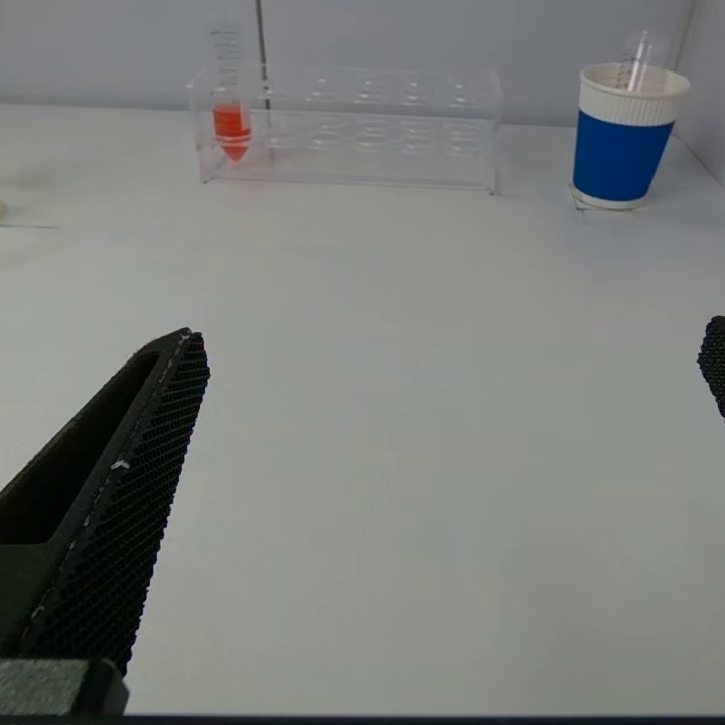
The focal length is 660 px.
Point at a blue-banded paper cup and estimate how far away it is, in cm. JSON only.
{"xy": [624, 117], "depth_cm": 45.5}
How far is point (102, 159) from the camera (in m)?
0.56
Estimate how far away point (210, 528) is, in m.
0.26
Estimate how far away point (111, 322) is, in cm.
36.7
